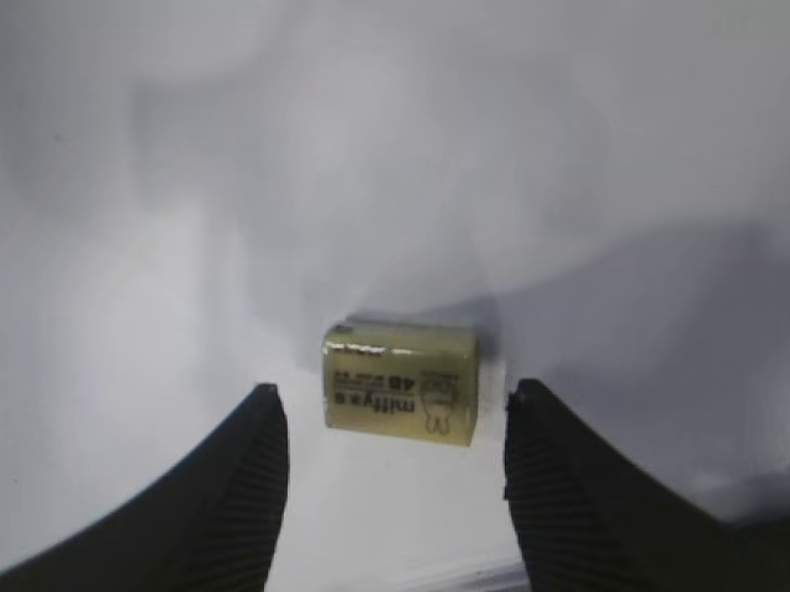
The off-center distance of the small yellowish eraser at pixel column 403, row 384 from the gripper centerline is 2 millimeters right.
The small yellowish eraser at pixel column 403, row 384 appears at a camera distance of 112 millimeters.
